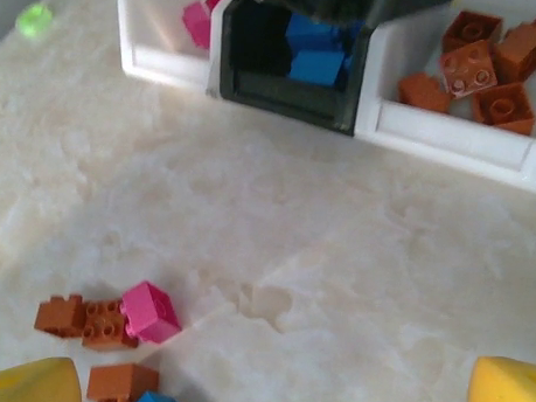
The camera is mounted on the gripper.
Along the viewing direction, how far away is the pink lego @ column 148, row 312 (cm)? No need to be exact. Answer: 29 cm.
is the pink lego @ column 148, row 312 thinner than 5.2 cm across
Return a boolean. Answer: True
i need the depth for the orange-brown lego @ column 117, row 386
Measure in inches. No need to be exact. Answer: 11 in.
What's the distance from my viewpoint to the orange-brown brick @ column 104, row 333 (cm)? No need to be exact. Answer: 30 cm.
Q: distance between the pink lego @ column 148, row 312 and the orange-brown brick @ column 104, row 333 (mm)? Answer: 39 mm.
